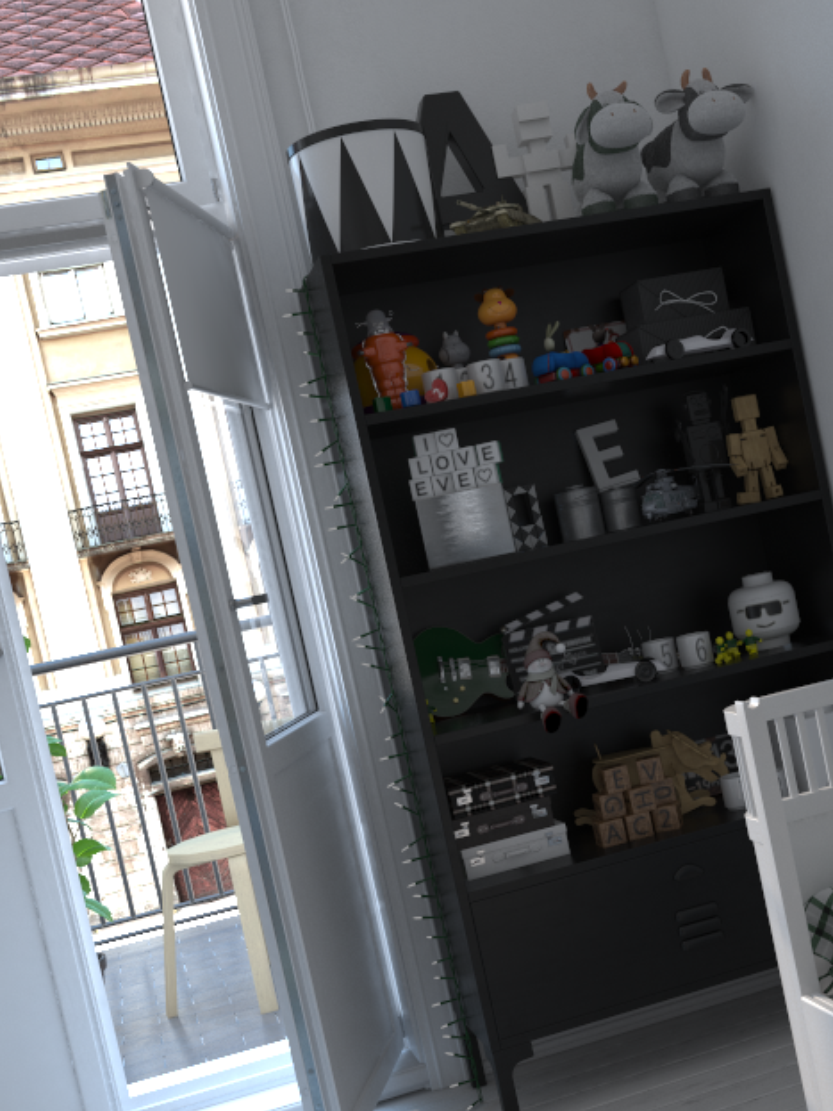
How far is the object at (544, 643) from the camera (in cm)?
328.6
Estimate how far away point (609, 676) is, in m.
3.142
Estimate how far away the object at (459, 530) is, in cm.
307.6
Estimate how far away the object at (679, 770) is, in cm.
331.3
